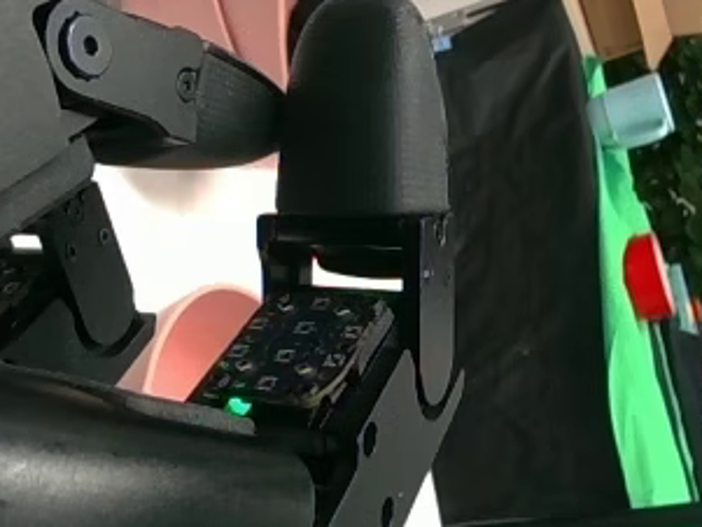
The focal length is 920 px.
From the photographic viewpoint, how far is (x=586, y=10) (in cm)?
223.1

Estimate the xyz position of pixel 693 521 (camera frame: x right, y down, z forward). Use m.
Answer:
(0.295, 0.222, 0.798)

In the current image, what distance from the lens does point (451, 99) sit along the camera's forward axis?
3.764 ft

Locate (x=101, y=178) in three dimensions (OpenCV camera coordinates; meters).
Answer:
(-0.091, -0.031, 0.334)

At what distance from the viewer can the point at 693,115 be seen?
361.8 centimetres

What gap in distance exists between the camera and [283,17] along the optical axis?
333mm

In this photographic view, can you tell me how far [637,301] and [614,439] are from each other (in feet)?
0.56

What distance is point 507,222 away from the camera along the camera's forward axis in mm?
1046

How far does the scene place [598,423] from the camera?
2.973 feet

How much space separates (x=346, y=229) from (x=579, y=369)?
843 mm

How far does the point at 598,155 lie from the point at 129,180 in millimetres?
816

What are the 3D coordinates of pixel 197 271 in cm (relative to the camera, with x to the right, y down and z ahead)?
(-6.4, 0.3, 38.4)

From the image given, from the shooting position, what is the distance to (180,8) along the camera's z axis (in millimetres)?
340

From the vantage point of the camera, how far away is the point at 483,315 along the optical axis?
1003 mm

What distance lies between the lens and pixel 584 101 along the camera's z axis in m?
1.12
